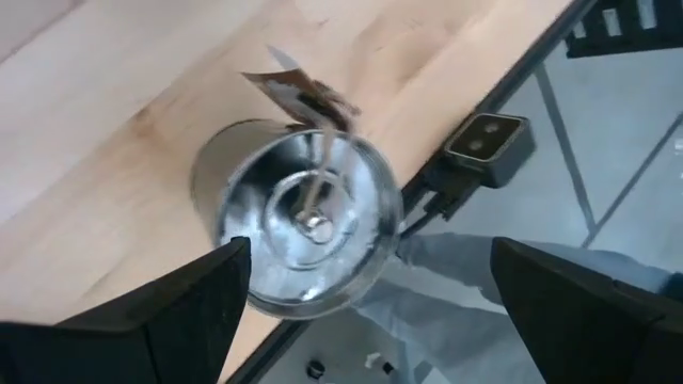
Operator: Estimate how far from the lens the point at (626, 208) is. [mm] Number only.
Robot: 2245
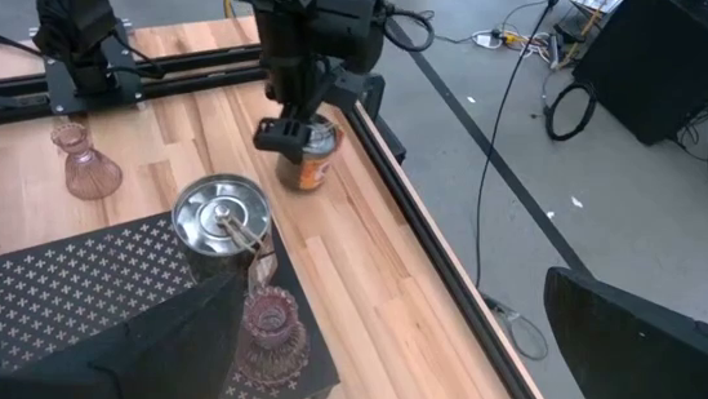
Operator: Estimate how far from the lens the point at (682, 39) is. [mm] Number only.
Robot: 1926
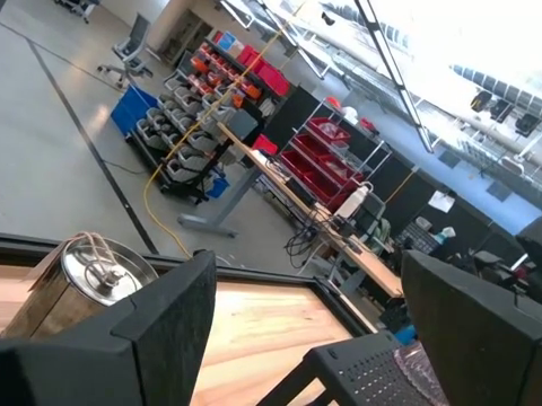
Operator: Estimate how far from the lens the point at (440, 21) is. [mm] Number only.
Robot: 4028
